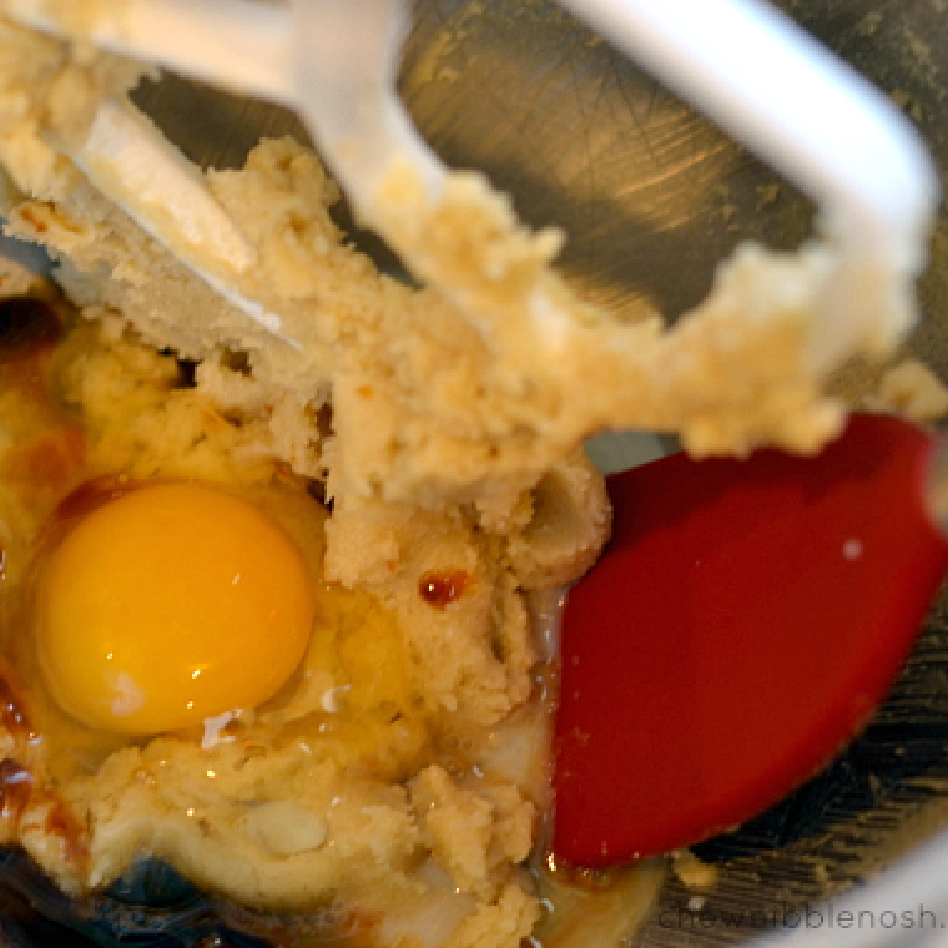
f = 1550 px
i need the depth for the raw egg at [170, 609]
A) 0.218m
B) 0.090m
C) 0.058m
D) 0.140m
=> A
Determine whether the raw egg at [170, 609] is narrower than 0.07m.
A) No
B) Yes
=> B
